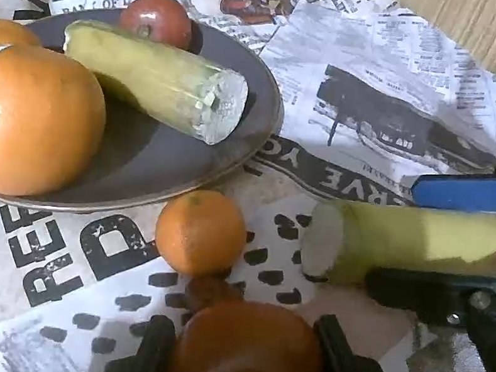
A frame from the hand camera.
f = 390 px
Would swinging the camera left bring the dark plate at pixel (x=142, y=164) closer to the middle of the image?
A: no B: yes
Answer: B
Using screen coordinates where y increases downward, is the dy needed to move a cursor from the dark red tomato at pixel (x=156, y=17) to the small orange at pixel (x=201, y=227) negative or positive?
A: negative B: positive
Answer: B
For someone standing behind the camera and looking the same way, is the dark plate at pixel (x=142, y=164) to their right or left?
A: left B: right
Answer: A
